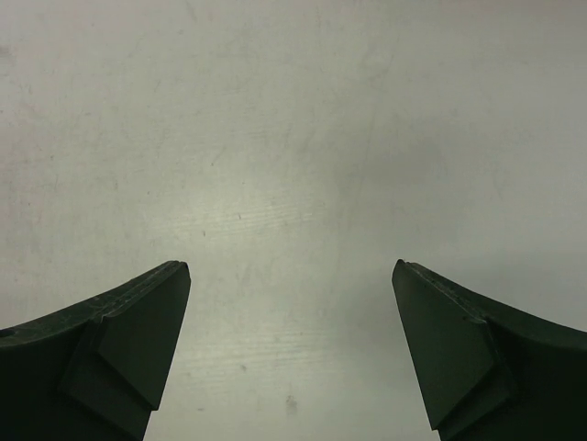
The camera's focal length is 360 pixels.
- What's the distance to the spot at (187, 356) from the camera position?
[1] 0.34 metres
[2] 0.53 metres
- 1
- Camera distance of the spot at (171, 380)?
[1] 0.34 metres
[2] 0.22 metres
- 1
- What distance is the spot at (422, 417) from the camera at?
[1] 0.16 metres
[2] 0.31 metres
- 2
